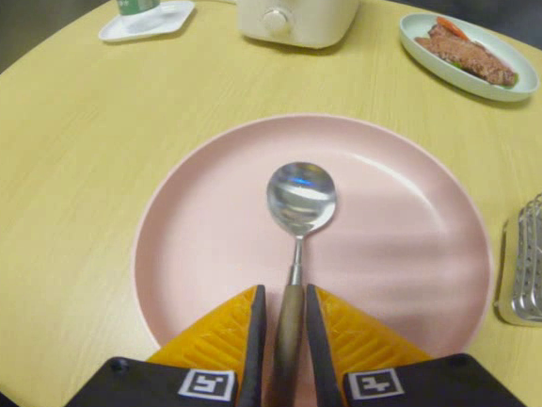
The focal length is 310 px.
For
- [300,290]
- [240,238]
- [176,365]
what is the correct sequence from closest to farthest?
[176,365] → [300,290] → [240,238]

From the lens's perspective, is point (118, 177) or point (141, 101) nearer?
point (118, 177)

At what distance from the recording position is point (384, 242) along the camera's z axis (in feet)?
0.607

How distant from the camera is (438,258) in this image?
173 millimetres

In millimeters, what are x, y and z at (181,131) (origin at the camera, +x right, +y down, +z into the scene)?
(-77, -67, 245)

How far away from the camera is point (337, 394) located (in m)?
0.069

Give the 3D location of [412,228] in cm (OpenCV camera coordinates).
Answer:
(9.2, 2.1, 18.7)

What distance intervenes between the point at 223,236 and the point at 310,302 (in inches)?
3.02

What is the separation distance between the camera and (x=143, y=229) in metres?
0.160

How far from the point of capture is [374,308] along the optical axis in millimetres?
165

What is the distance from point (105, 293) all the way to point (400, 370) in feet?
0.591

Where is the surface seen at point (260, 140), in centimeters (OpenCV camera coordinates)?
(-0.8, -5.0, 21.4)

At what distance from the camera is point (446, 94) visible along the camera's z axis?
0.272 m

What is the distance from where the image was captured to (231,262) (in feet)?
0.596

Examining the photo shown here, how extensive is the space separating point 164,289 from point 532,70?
0.494 meters

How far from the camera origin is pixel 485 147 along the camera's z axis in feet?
0.766

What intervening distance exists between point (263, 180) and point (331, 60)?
0.650ft

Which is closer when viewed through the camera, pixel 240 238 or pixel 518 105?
pixel 240 238

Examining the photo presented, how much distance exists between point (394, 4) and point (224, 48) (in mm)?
362

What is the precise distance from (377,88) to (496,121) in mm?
139

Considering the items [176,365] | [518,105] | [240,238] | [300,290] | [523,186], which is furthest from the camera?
[518,105]

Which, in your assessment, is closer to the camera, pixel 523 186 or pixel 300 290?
pixel 300 290

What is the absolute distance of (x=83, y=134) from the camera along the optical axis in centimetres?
24.9
